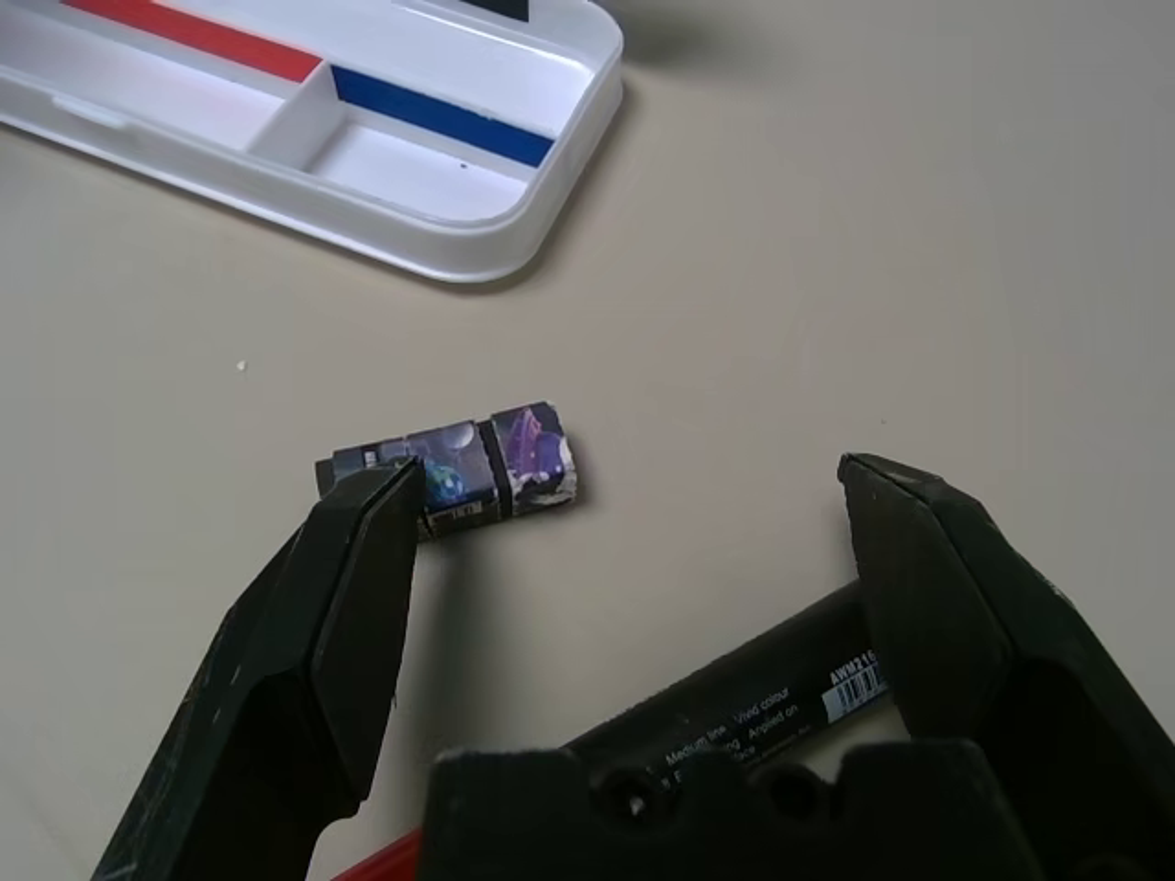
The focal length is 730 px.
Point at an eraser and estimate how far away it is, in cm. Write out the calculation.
Position in the image: (496, 468)
Endpoints: (435, 429), (459, 529)
Apparent span = sqrt((459 - 435)^2 + (529 - 429)^2) = 103 px
Real span: about 1.8 cm
Distance from the camera = focal length * real span / apparent span = 730 * 1.8 / 103 = 12.8 cm
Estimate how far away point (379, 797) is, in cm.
11.1
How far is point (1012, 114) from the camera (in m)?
0.188
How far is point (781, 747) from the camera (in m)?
0.112
